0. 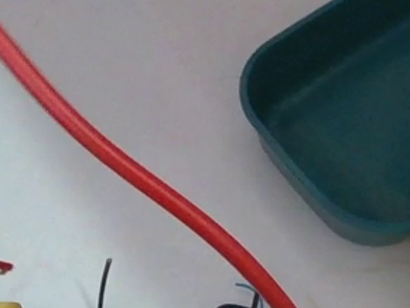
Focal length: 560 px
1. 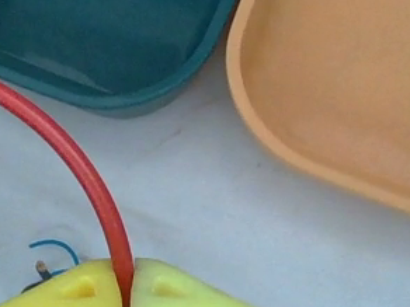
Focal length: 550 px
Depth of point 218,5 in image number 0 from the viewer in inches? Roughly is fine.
Estimated at 19 inches.
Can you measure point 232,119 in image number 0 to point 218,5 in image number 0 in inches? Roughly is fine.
That's roughly 5 inches.
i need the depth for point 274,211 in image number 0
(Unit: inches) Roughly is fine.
It's 16 inches away.
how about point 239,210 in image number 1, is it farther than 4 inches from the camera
Yes
